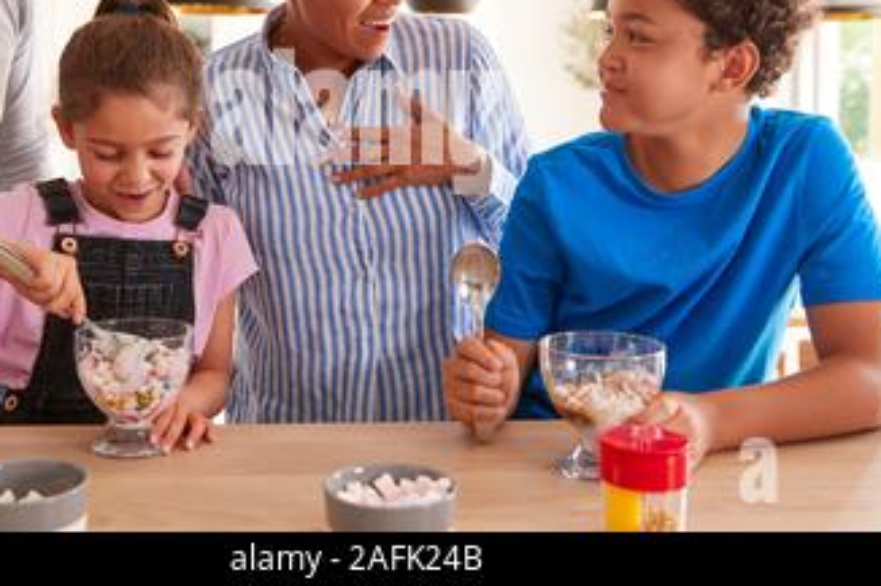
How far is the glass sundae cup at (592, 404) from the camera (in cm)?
106.6
